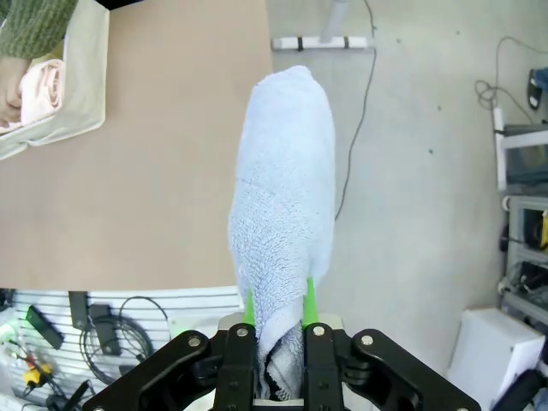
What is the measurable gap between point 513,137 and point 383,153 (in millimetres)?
780

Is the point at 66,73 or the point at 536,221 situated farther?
the point at 536,221

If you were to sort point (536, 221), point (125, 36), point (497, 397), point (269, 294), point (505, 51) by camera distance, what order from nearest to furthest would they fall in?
point (269, 294), point (125, 36), point (497, 397), point (536, 221), point (505, 51)

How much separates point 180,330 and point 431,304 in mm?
1393

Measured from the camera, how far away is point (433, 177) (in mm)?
1459

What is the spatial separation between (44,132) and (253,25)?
1.424 ft

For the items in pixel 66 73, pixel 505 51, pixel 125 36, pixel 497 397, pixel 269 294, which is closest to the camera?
pixel 269 294

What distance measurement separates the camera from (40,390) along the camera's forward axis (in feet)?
2.42

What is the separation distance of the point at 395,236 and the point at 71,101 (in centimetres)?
146.4

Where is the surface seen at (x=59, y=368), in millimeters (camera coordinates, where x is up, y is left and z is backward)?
(-499, 692, -736)

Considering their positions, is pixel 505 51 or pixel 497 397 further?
pixel 505 51

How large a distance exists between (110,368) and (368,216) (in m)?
1.27

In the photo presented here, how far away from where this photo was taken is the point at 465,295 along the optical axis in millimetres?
1526

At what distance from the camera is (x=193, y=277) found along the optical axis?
1.827 feet

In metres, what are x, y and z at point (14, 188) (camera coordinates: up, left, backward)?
(0.056, 0.600, -0.537)

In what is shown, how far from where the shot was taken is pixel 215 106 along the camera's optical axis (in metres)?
0.53

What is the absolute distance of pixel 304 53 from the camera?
4.569ft

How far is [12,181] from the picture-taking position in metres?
0.54

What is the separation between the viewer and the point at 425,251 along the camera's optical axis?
1.50m

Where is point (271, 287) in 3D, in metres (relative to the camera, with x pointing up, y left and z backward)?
(-0.031, 0.001, -0.127)

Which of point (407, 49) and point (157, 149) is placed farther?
point (407, 49)

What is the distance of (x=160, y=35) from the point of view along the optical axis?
509 millimetres

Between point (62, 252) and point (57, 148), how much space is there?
0.719 ft
